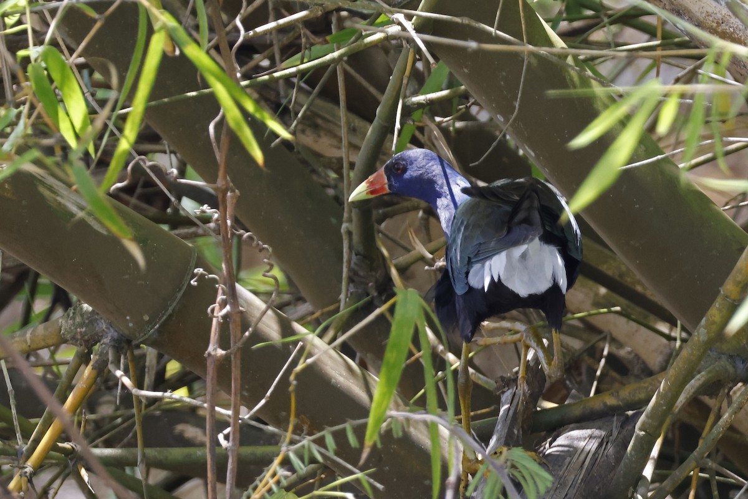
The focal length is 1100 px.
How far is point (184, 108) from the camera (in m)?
1.171
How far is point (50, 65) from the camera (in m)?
0.722
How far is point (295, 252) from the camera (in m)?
1.269
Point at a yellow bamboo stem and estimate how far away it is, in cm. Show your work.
Location: (56, 426)
Opposite edges: (12, 491), (95, 370)
Size in the image = √((95 − 12)² + (491 − 370)²) = 147 px
Physical size ≈ 12.6 cm
Distance from the camera = focal length × physical size ÷ size in the image = 1100 × 12.6 ÷ 147 = 94.3 cm
